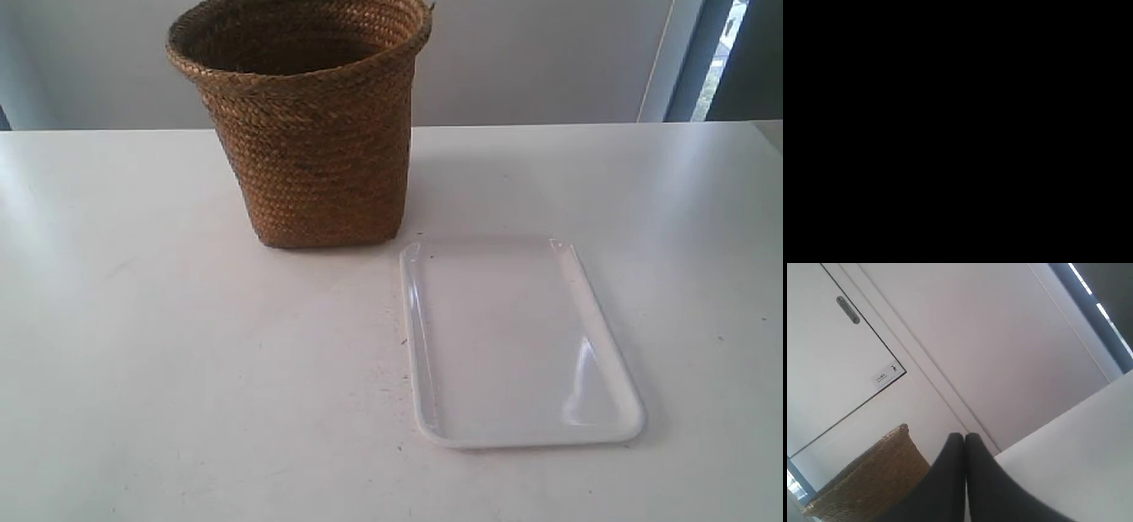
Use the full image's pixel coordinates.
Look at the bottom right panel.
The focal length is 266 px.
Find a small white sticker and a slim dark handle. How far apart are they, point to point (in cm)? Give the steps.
Small white sticker: pixel (888, 374), depth: about 127.7 cm
Slim dark handle: pixel (848, 310), depth: about 124.2 cm
Gap across the image: about 34.6 cm
Depth gap = 127.7 - 124.2 = 3.5 cm
Total distance = sqrt(gap across the image^2 + depth gap^2) = sqrt(34.6^2 + 3.5^2) = 34.8 cm
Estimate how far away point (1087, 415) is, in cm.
65.6
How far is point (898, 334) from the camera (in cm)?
123.6
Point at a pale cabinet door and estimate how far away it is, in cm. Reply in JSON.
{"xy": [841, 371], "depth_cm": 130.0}
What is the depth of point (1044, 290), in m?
1.141
